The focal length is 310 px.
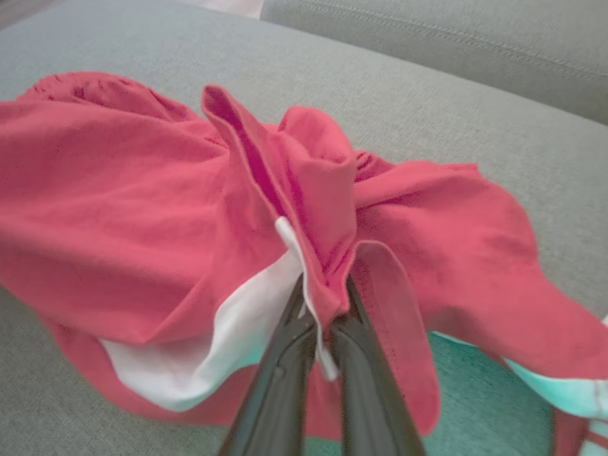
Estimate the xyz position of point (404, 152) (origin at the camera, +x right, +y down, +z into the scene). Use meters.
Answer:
(0.064, -0.048, 0.201)

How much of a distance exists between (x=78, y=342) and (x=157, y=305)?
0.154 feet

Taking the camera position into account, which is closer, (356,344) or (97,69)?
(356,344)

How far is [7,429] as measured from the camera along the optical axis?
13.6 centimetres

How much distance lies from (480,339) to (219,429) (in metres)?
0.108

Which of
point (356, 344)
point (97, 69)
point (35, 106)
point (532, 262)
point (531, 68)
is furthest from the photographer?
point (531, 68)

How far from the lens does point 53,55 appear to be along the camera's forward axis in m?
0.326

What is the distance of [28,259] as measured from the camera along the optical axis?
0.125m

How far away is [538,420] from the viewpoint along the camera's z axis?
0.363ft

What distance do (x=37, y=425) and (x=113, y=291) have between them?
0.271 ft

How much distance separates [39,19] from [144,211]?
457 mm

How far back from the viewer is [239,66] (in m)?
0.280

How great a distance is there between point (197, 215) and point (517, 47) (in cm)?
42.4

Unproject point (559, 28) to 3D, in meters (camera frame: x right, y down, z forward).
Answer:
(0.295, -0.232, 0.350)

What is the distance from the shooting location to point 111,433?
129 millimetres

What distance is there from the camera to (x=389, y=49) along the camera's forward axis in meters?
0.422

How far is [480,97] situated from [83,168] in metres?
0.271

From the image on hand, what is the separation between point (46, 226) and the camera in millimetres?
129

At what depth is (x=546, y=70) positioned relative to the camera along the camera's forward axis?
35.0 centimetres

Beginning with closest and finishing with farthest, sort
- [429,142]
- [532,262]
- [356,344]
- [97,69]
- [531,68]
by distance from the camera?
1. [356,344]
2. [532,262]
3. [429,142]
4. [97,69]
5. [531,68]

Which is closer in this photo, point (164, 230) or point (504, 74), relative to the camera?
point (164, 230)

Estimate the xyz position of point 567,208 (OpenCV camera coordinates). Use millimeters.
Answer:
(150, -12, 169)

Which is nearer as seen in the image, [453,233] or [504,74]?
[453,233]
